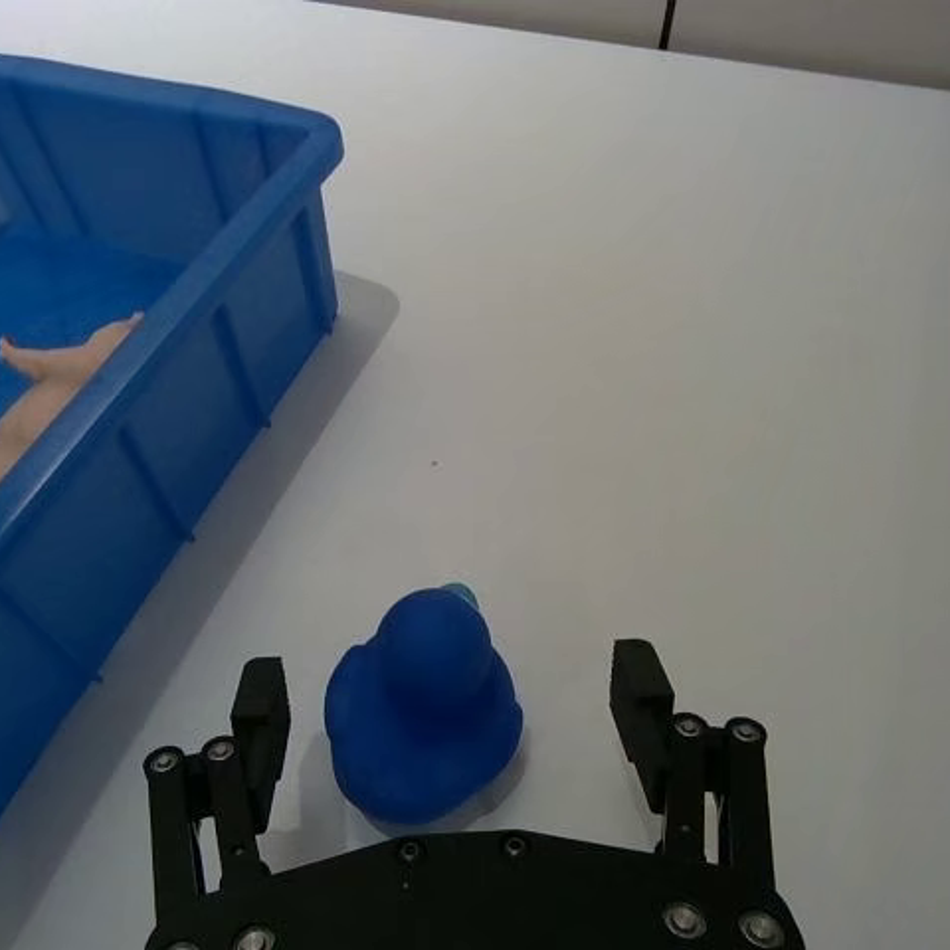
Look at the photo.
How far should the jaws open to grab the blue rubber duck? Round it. About 4 centimeters.
